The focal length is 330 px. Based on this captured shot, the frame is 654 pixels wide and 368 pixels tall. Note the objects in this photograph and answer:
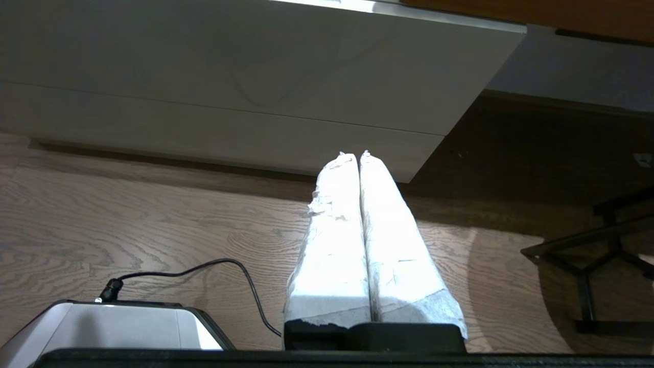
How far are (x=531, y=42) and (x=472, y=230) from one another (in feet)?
1.687

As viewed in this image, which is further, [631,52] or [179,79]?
[631,52]

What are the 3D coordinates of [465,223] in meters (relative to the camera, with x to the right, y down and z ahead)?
(0.379, 0.107, 0.918)

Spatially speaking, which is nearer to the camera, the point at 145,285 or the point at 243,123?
the point at 243,123

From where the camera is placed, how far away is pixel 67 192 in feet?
2.939

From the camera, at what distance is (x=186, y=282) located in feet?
2.723

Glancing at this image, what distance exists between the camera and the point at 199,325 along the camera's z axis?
570 millimetres

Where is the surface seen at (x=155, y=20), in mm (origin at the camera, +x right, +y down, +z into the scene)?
(-225, -213, 423)

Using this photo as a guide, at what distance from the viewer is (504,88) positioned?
102.2 centimetres

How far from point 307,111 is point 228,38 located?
188 mm

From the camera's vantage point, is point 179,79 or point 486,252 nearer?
point 179,79

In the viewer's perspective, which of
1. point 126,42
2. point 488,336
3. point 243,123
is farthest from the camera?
point 488,336

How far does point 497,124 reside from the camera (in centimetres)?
104.2

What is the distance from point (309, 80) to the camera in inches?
19.79

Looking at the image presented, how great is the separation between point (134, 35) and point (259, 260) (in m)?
0.580

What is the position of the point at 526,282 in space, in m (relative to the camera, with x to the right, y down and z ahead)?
(0.522, 0.258, 0.871)

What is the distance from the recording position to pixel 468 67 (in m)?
0.439

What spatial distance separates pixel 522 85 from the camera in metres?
0.997

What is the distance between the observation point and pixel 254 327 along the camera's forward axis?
31.48 inches

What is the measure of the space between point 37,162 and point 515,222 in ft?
4.474

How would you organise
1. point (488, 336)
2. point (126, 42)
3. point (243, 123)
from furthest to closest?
point (488, 336) → point (243, 123) → point (126, 42)

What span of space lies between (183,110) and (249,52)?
0.247 meters

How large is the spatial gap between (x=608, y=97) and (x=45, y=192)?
5.450 feet
